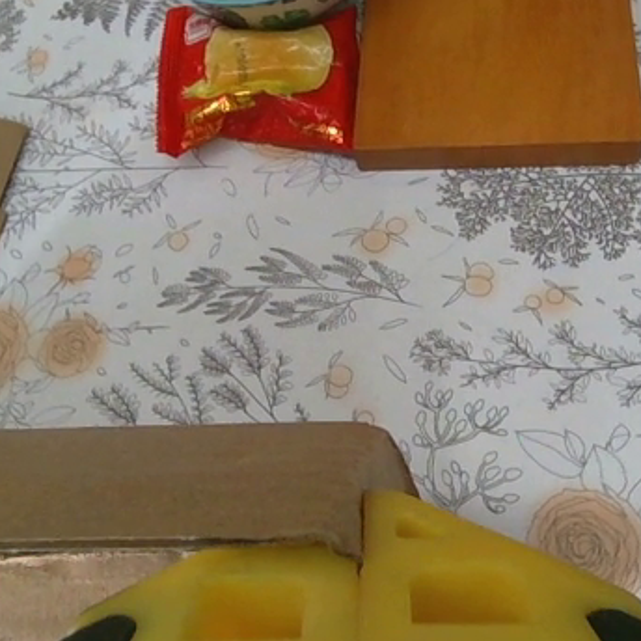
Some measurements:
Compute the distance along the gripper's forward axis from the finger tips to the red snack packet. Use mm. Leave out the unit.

255

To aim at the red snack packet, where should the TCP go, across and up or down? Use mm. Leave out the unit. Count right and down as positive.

(-36, -3)

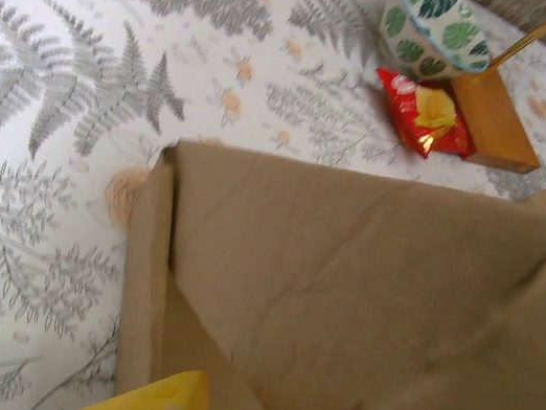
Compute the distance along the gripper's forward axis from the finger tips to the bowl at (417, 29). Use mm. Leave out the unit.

301

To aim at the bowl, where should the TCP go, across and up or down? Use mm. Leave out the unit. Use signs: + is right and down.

(+126, -82)

